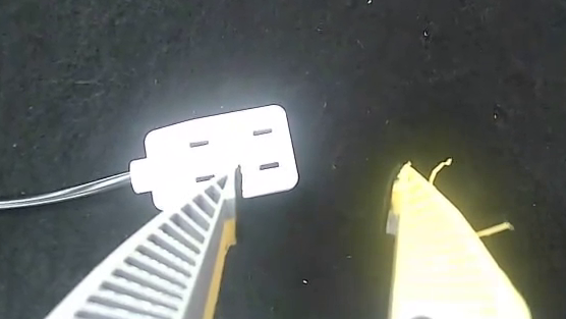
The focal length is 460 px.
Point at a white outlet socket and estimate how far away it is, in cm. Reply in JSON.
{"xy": [222, 155], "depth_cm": 16.2}
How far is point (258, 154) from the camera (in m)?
0.162
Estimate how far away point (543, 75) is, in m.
0.204
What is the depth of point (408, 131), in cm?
19.1
